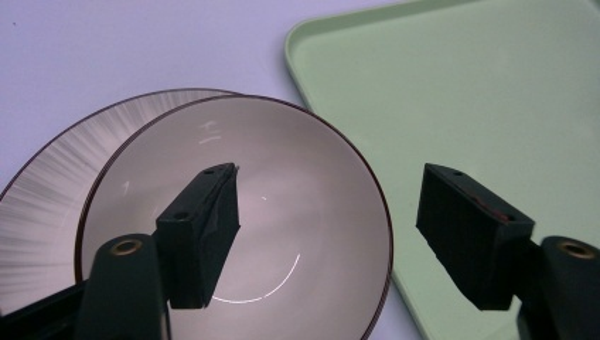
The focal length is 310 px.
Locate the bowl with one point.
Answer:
(283, 213)

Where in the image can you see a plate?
[50,191]

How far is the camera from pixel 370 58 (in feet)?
1.089
